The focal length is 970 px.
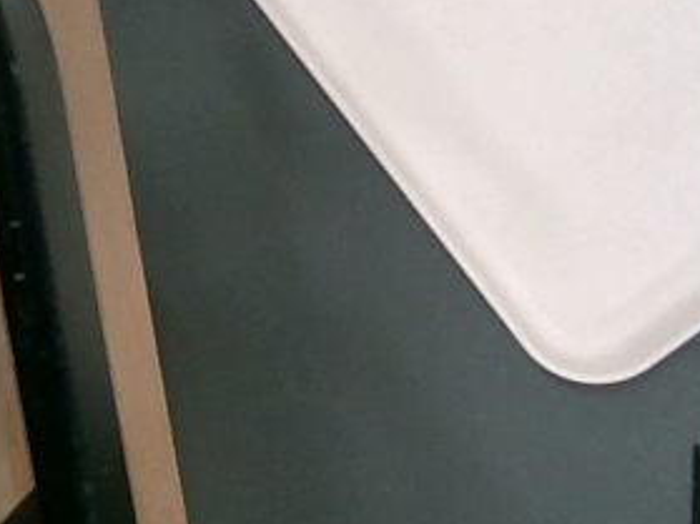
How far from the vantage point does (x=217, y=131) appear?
396mm

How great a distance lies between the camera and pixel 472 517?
414 millimetres

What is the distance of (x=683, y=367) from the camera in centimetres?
38.3

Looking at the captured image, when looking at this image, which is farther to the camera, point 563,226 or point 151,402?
point 563,226

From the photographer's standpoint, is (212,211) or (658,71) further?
(212,211)

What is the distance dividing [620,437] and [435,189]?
0.413 ft

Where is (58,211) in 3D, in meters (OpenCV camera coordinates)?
(-0.035, -0.006, 0.121)

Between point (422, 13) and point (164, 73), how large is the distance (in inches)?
4.24

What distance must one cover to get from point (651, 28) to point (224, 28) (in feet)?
0.552

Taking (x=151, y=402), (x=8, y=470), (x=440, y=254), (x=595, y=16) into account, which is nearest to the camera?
(x=8, y=470)

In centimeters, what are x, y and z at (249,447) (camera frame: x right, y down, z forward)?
(-4.1, 7.6, 42.5)

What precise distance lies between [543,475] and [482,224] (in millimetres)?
107

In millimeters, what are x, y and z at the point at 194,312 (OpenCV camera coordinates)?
(-63, 20, 415)

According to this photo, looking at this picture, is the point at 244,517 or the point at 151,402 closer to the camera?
the point at 151,402

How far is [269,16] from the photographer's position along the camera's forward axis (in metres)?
0.378

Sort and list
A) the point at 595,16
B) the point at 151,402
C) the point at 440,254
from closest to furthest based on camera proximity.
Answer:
the point at 151,402
the point at 595,16
the point at 440,254

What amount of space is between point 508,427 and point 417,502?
50mm

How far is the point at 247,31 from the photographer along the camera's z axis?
38.4 centimetres

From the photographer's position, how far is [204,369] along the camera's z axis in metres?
0.420

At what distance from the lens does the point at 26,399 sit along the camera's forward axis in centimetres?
11.9

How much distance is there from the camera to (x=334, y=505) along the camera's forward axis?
424 mm

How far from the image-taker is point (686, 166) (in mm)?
364

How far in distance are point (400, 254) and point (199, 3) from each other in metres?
0.129
